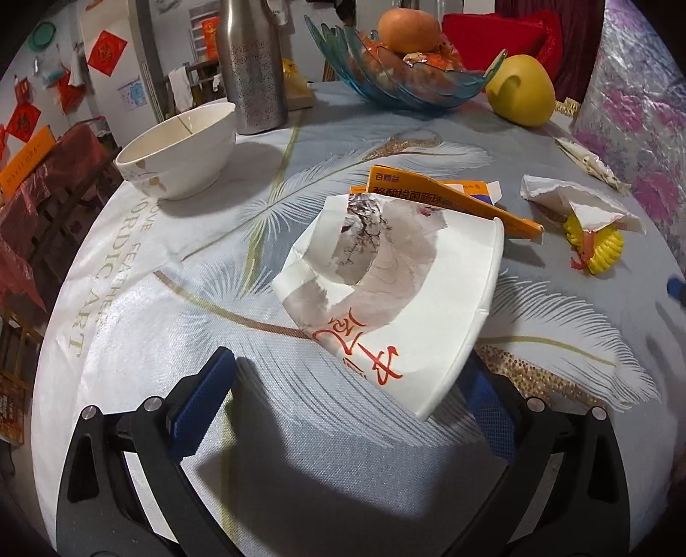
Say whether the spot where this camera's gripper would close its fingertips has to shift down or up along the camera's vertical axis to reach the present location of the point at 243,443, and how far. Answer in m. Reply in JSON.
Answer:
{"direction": "down", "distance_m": 0.037}

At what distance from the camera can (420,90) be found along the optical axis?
259 millimetres

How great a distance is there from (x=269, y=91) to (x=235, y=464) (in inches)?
13.08

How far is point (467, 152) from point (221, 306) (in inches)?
10.43

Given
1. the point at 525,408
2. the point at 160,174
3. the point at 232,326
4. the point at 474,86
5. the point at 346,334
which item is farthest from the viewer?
the point at 474,86

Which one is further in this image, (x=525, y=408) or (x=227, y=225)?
(x=227, y=225)

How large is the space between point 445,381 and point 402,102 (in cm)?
33.9

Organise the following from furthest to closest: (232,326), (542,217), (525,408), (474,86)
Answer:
(474,86)
(542,217)
(232,326)
(525,408)

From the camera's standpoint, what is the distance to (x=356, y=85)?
29.1 centimetres

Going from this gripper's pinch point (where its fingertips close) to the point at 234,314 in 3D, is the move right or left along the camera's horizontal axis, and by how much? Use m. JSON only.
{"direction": "left", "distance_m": 0.056}

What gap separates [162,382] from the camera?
0.339ft

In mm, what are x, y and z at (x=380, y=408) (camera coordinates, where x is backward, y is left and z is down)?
(-100, -16, 56)

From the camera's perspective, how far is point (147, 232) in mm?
171

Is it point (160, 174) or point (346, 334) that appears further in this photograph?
point (160, 174)

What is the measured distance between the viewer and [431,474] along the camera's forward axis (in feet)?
0.264

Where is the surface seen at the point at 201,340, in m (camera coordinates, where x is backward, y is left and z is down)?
(-0.118, 0.073, 0.034)

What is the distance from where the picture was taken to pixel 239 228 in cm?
16.5

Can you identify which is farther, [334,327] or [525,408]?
[334,327]

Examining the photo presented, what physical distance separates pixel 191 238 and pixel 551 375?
239 mm

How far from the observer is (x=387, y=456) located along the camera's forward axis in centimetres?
8.7

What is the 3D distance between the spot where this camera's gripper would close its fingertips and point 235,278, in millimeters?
70

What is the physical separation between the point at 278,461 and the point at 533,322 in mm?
147

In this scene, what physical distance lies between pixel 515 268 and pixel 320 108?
1.061ft

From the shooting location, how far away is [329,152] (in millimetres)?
229

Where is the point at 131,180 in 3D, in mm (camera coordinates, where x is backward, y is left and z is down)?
(-143, 160, -71)

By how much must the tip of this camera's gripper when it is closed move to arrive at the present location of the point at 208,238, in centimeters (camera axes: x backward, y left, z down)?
(-3.0, 9.1, -5.9)

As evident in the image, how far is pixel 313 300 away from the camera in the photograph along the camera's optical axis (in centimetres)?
11.0
